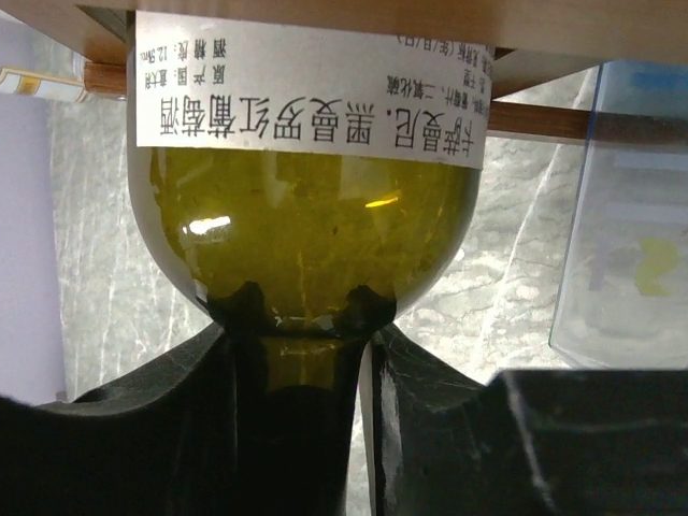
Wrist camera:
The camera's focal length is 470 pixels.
pixel 462,272 vs the white label seen at 309,86 nearer camera: the white label seen at 309,86
pixel 60,120 vs pixel 211,363 nearer: pixel 211,363
camera distance difference the wine bottle seen at 303,237 vs pixel 485,477: 39 mm
pixel 270,471 distance to camera: 107 mm
the wine bottle seen at 303,237 to the white label seen at 309,86 straight line: 25 mm
